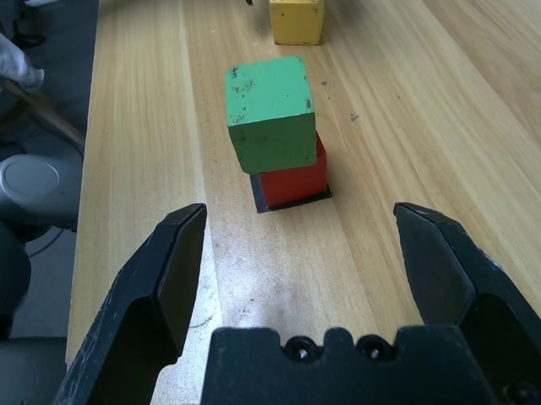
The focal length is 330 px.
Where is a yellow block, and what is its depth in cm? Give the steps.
Pixel: (296, 18)
Endpoints: (271, 22), (322, 22)
Apparent size = 322 − 271 = 51 px
Real size ≈ 4.3 cm
Distance from the camera = focal length × real size ÷ apparent size = 330 × 4.3 ÷ 51 = 27.8 cm
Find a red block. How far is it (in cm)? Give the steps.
Pixel: (288, 186)
Endpoints: (261, 184), (327, 161)
Apparent size = √((327 − 261)² + (184 − 161)²) = 70 px
Real size ≈ 4.0 cm
Distance from the camera = focal length × real size ÷ apparent size = 330 × 4.0 ÷ 70 = 18.9 cm
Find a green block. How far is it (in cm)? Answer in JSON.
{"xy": [271, 116], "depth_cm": 15.2}
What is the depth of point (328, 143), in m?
0.234
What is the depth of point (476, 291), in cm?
7.6
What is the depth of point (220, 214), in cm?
21.4
